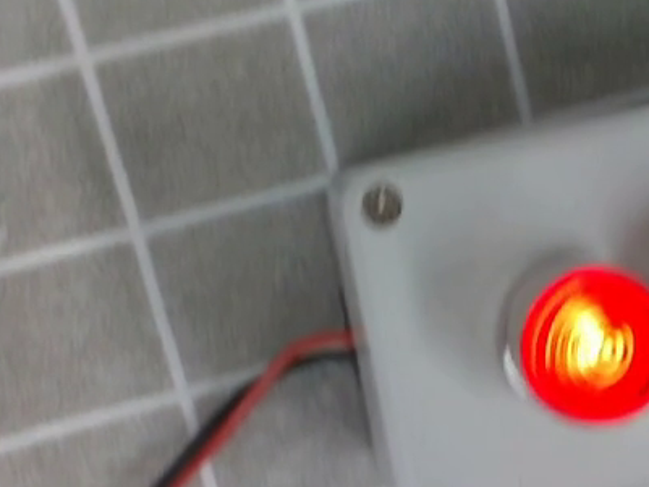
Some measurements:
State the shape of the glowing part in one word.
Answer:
Round
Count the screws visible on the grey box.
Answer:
One screw
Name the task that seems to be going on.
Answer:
Pressing a button
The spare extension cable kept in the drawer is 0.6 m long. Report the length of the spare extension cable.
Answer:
The spare extension cable is 0.6 m long.
Find the depth of the surface at <193, 423>. Report lengths in cm. A rough figure will do. Just the number.
Answer:
23
